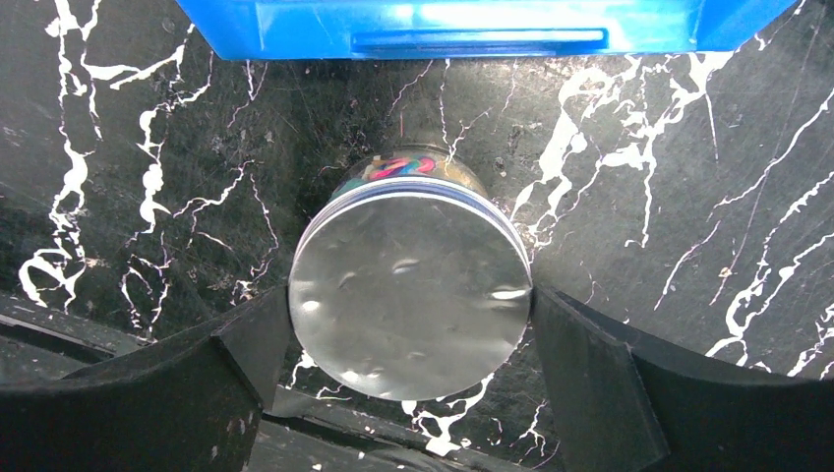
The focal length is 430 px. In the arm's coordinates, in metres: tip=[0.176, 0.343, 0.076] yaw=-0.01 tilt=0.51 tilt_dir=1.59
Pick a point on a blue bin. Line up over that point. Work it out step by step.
Blue bin: at (250, 29)
Going straight down, the gripper lands at: (412, 294)
Error right in the picture ≈ -0.043 m
Error up in the picture ≈ 0.084 m
Picture right, in the arm's axes = (cos(yaw), sin(yaw)) = (cos(-0.01), sin(-0.01)) = (1.000, -0.010)
Picture up, in the arm's axes = (-sin(yaw), cos(yaw)) = (0.010, 1.000)
Move = error right * picture right + error up * picture up = -0.043 * (1.000, -0.010) + 0.084 * (0.010, 1.000) = (-0.042, 0.084) m
New position = tip + move = (0.176, 0.343) + (-0.042, 0.084) = (0.134, 0.427) m
Distance to move = sqrt((-0.042)^2 + 0.084^2) = 0.094 m
Lined up before the move (within 0.02 m)? 0.094 >= 0.02, so no
